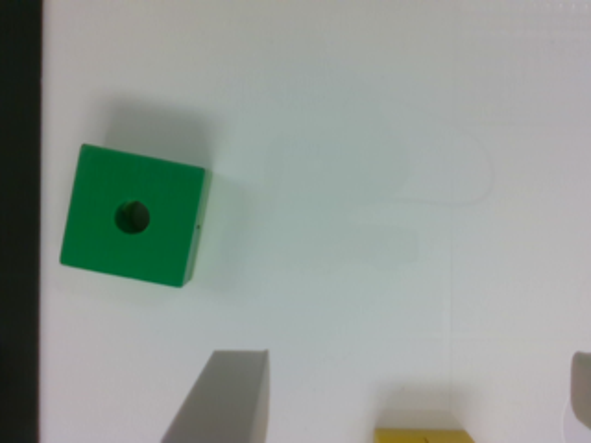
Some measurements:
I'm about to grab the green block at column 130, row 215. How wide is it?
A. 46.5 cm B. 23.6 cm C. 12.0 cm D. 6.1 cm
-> D.
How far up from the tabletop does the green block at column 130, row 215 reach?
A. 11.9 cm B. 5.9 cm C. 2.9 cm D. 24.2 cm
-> C.
